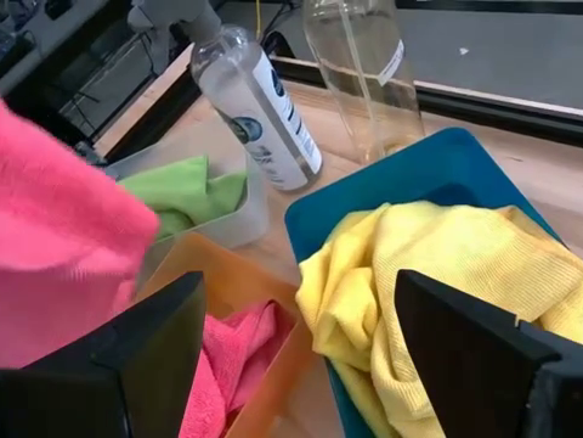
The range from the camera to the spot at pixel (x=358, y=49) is 32.1cm.
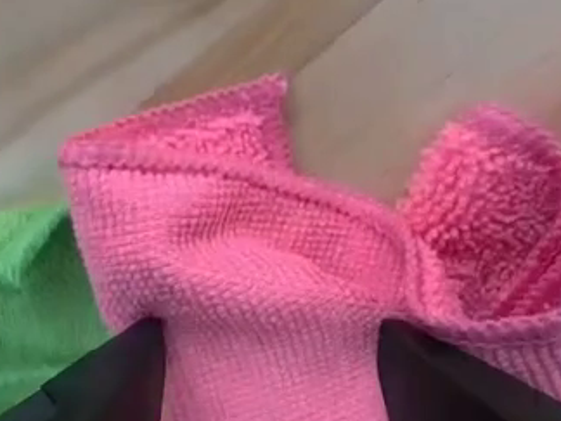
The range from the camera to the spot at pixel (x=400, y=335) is 9.8cm.
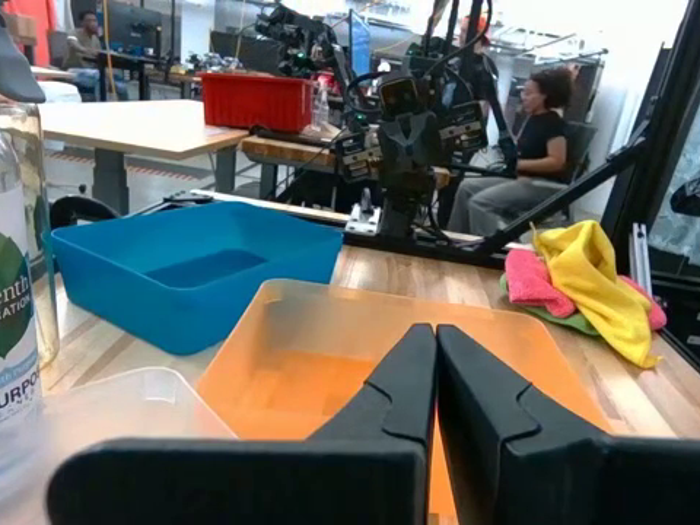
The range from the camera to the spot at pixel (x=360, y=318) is 44.0cm.
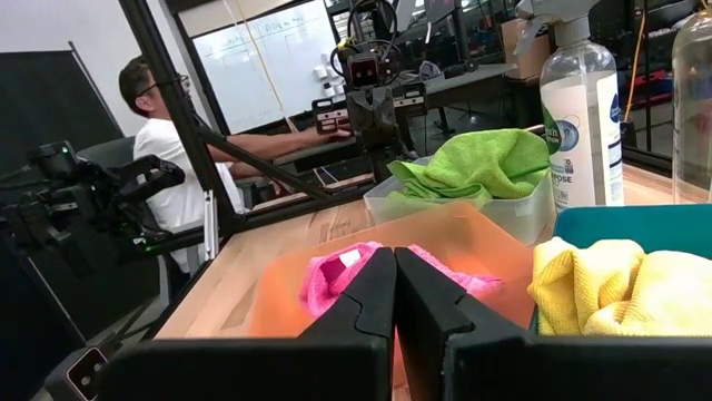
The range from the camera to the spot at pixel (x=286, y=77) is 346.6cm.
